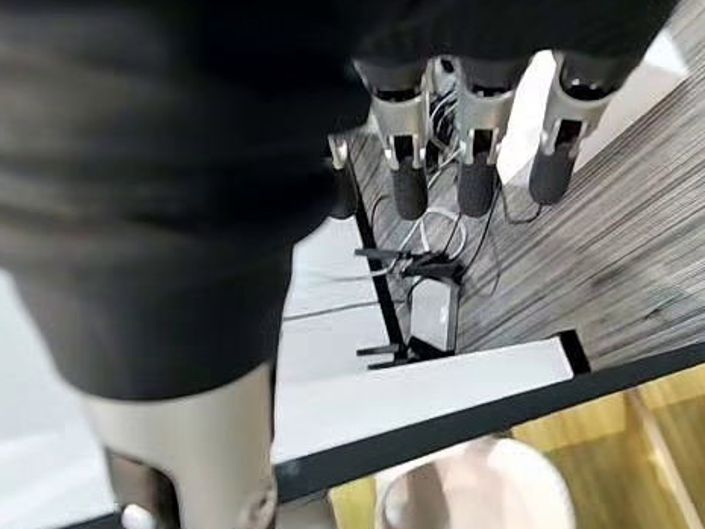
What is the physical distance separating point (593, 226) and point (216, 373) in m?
0.77

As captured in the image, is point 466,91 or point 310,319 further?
point 310,319

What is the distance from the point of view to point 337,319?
4.029ft

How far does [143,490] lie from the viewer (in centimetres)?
6.0

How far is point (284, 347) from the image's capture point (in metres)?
1.14

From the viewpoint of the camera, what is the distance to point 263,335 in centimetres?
6.0

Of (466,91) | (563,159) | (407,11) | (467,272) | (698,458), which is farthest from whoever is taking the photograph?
(467,272)

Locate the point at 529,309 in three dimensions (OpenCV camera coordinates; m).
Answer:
(0.323, 0.081, 0.833)

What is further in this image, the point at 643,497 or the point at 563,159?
the point at 643,497

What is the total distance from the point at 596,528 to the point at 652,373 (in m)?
0.16

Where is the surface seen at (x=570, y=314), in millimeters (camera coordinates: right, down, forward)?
(362, 82, 757)

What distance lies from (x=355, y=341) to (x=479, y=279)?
0.40 metres

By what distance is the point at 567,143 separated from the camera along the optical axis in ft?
0.51

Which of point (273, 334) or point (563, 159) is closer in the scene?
point (273, 334)

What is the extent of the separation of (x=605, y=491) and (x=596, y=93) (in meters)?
0.46

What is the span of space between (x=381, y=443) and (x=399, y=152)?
0.23 metres

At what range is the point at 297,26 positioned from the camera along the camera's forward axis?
0.05 meters

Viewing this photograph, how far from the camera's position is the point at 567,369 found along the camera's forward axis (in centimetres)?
69.6

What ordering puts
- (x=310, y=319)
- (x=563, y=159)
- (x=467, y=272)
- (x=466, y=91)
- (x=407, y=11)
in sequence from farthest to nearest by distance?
(x=310, y=319) > (x=467, y=272) > (x=563, y=159) > (x=466, y=91) > (x=407, y=11)

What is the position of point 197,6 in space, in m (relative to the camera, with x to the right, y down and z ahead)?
(-0.012, -0.020, 0.041)

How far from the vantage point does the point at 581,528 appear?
43.9cm

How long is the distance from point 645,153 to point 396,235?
0.64 metres

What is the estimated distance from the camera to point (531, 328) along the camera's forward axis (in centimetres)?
83.6
